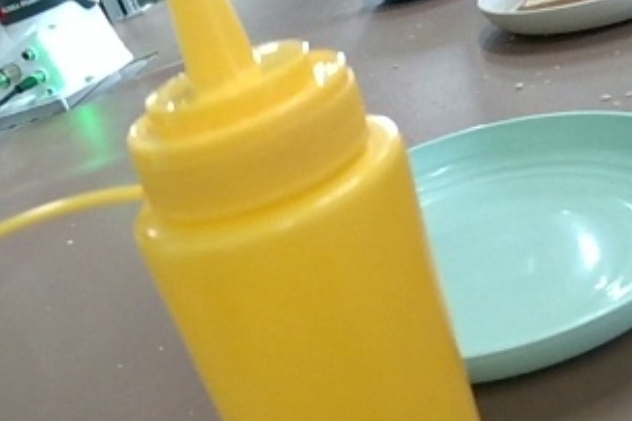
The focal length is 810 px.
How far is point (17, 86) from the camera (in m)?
1.069
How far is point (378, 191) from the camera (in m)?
0.119
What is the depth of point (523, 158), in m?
0.405
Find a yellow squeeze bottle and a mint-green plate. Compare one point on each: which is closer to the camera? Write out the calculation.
Yellow squeeze bottle: pixel (282, 239), depth ≈ 11.5 cm
Mint-green plate: pixel (572, 222), depth ≈ 34.9 cm
Depths: 11.5 < 34.9
Answer: yellow squeeze bottle
